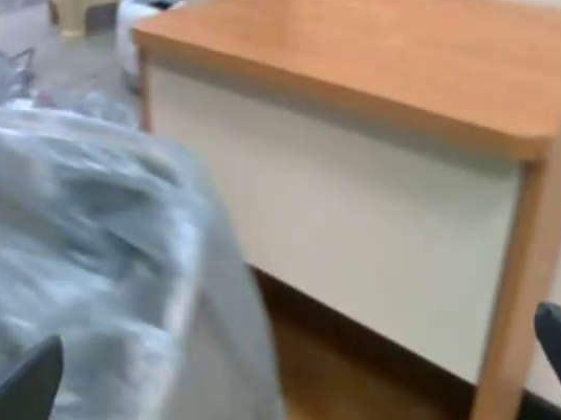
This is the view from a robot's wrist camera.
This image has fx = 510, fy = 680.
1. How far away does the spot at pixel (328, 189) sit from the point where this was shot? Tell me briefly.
That's 17.4 in.
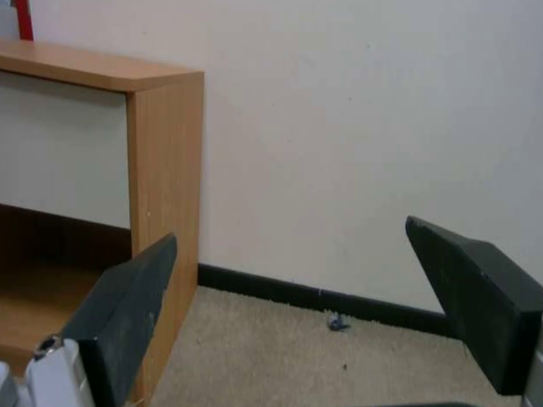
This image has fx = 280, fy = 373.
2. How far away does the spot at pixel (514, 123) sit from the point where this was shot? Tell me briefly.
That's 26.5 in.
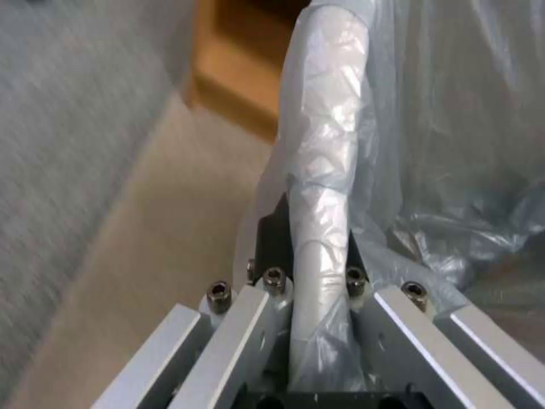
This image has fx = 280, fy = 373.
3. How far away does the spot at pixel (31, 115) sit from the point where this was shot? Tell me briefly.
That's 15.1 in.
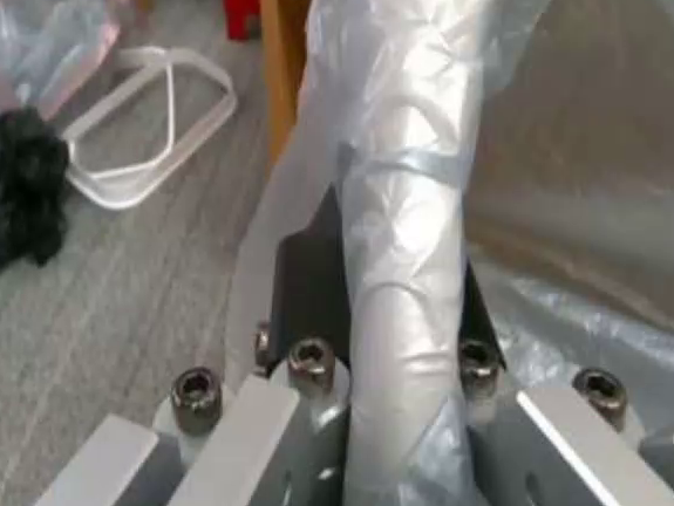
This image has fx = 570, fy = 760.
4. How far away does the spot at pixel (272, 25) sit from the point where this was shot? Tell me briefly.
That's 16.2 in.
